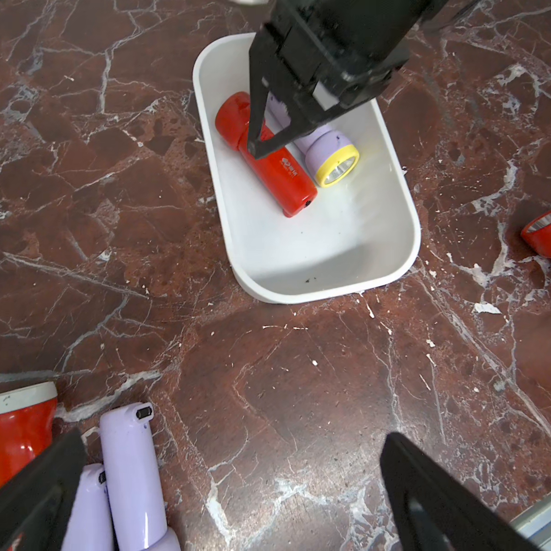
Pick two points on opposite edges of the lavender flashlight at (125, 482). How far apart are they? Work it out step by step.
Actual size ≈ 3.6 cm
Edge pixels: (107, 486), (159, 476)
Apparent size = √((159 − 107)² + (486 − 476)²) = 53 px
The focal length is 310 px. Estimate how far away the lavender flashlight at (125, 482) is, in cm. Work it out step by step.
Distance from the camera = focal length × actual size / apparent size = 310 × 3.6 / 53 = 21.1 cm
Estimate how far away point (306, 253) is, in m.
0.312
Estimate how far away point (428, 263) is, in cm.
32.2
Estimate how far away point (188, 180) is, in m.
0.324
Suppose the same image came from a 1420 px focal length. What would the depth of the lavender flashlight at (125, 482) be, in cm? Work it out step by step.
Distance from the camera = focal length × actual size / apparent size = 1420 × 3.6 / 53 = 96.5 cm
